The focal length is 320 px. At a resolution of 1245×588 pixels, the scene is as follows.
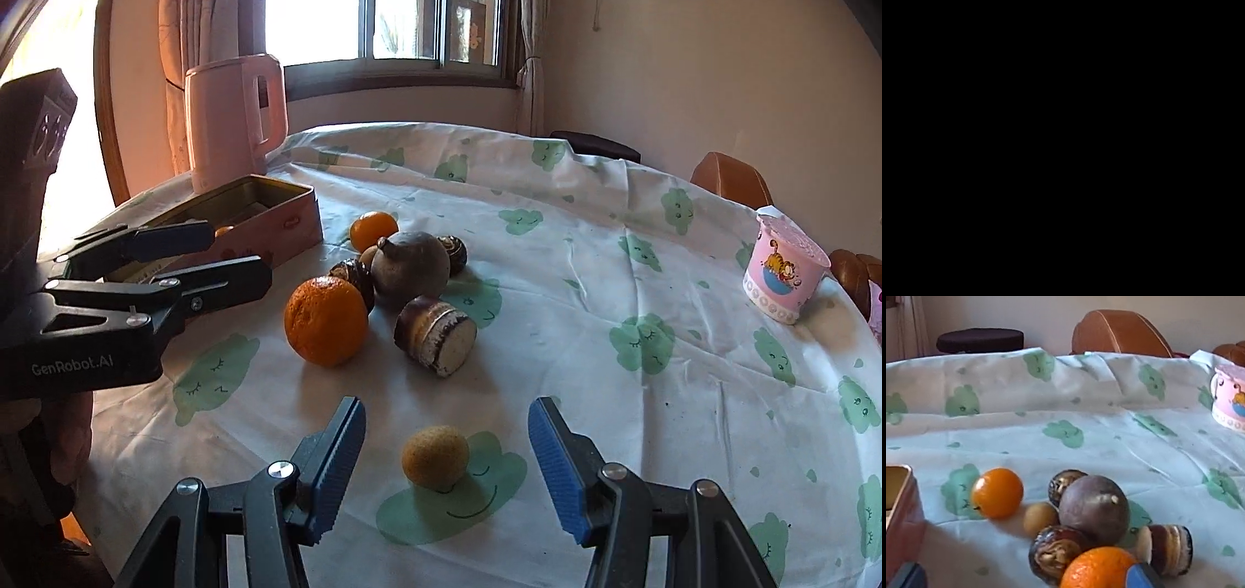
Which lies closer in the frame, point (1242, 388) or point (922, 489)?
point (922, 489)

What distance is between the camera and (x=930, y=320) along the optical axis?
2249 mm

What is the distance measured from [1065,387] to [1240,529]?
0.925 feet

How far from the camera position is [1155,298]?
230.8cm

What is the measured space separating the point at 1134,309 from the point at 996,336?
3.667 ft

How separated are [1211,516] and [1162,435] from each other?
15.1 cm

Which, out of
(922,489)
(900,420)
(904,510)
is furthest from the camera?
(900,420)

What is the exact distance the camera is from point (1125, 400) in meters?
0.449

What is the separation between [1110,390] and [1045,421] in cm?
11.9

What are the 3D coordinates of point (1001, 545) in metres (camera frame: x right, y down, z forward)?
(-0.042, 0.068, 0.202)

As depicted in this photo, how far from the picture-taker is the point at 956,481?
25.9cm

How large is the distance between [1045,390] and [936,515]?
245 millimetres

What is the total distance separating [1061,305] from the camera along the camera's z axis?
91.19 inches

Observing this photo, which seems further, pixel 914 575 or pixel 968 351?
pixel 968 351

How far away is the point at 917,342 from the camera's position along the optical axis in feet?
6.771

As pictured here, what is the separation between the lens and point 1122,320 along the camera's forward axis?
1444 mm

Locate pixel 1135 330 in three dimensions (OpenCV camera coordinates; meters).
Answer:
(0.330, -0.518, 1.396)

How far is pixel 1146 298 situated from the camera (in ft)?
7.577

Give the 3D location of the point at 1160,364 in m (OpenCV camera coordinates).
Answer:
(0.160, -0.130, 0.506)

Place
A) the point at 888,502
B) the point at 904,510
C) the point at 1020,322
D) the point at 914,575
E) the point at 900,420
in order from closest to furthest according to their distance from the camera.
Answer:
the point at 914,575 → the point at 904,510 → the point at 888,502 → the point at 900,420 → the point at 1020,322

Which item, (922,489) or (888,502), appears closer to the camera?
(888,502)

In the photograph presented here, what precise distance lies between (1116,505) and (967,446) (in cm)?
18.5

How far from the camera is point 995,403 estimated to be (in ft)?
1.291
